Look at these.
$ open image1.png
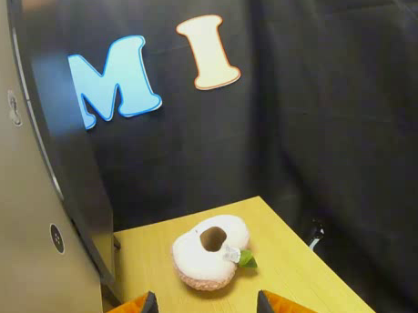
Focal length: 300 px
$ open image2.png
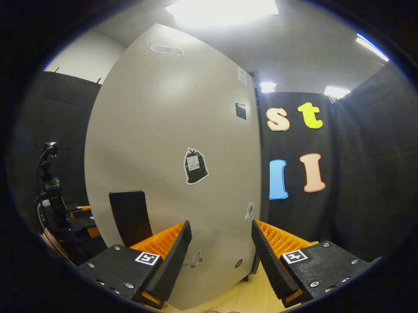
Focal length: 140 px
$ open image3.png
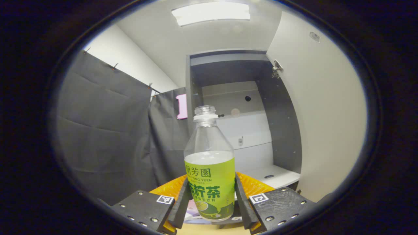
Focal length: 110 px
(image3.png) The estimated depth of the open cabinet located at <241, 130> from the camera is 56.8 centimeters.
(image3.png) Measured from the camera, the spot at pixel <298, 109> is 26.7 centimeters away.
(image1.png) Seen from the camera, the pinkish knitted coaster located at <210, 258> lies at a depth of 53.2 centimeters.
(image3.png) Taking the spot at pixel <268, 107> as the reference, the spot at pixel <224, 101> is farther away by 10.0 centimeters.
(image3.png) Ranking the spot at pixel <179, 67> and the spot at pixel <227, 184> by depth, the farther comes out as the spot at pixel <179, 67>.
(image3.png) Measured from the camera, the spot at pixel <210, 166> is 9.5 centimeters away.
